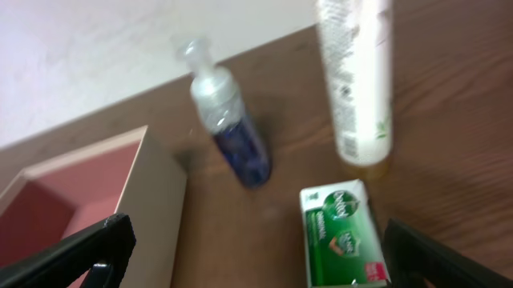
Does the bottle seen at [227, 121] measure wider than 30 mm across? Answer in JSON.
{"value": true}
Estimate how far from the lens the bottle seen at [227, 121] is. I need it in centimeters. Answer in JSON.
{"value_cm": 23.9}
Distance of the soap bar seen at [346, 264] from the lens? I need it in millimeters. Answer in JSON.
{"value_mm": 184}
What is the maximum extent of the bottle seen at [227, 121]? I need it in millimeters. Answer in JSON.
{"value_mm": 163}
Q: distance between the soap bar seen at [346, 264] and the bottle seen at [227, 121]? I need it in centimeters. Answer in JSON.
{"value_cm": 15.0}
